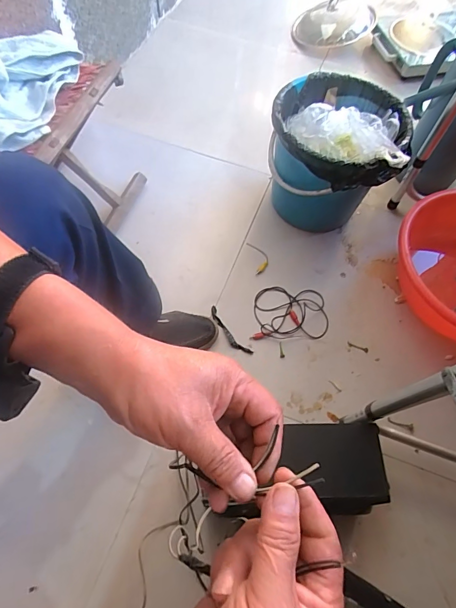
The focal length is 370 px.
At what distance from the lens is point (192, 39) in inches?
47.20

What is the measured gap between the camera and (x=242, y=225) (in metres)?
0.908

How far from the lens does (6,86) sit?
60.4 centimetres

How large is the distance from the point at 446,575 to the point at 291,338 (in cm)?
47.2

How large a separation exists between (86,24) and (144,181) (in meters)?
0.453

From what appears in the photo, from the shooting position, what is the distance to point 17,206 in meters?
0.316

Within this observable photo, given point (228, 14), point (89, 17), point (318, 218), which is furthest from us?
point (228, 14)

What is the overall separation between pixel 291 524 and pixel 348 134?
72.1 cm

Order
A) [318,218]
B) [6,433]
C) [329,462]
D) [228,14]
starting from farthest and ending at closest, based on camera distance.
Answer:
1. [228,14]
2. [318,218]
3. [6,433]
4. [329,462]

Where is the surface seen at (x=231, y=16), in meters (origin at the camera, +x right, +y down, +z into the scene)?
(0.012, -0.885, 1.140)

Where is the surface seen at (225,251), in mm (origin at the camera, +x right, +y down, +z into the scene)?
(-6, -123, 874)

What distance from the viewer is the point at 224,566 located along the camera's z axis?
0.218 metres

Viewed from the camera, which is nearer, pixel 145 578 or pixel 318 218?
pixel 145 578

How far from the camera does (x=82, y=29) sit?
38.17 inches

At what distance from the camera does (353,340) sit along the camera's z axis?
0.785 meters

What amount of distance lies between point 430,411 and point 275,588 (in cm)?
65.1

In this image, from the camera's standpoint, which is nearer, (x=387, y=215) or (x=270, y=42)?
(x=387, y=215)

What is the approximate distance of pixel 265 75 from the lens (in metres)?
1.233

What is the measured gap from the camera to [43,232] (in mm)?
331

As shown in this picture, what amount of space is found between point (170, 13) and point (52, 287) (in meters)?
1.379

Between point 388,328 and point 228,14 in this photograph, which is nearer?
point 388,328

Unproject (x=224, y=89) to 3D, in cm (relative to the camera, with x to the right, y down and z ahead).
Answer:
(-1.1, -73.3, 126.6)

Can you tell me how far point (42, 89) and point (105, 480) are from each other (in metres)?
0.693
